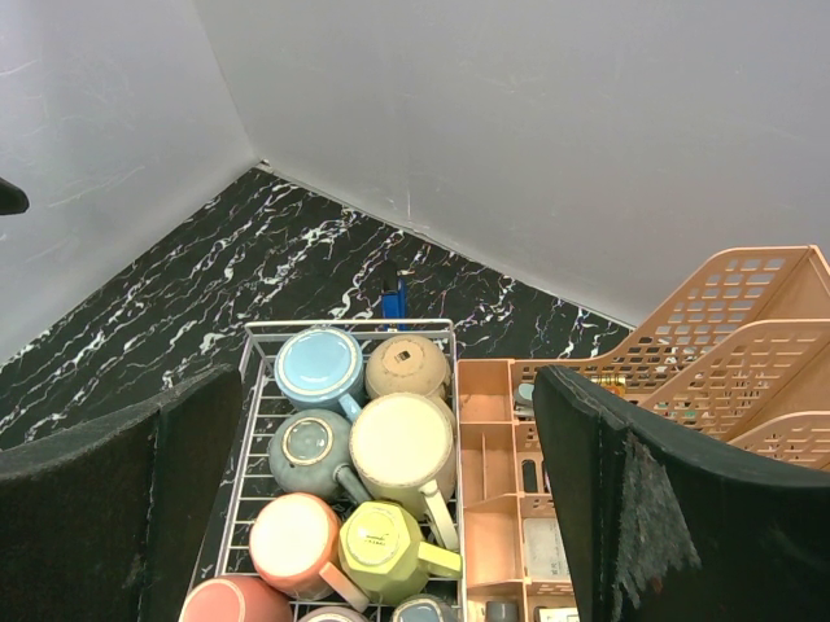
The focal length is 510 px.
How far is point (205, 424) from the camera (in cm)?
12.2
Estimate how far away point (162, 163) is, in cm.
91.2
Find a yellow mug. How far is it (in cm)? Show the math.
Position in the image: (387, 557)
Edge pixels: (366, 593), (419, 529)
Apparent span = √((419 - 366)² + (593 - 529)²) = 83 px
Physical span ≈ 7.1 cm
Depth = focal length × physical span / apparent span = 510 × 7.1 / 83 = 43.6 cm
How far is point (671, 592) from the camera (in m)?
0.075
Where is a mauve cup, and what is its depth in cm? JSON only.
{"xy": [223, 599], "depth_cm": 42.9}
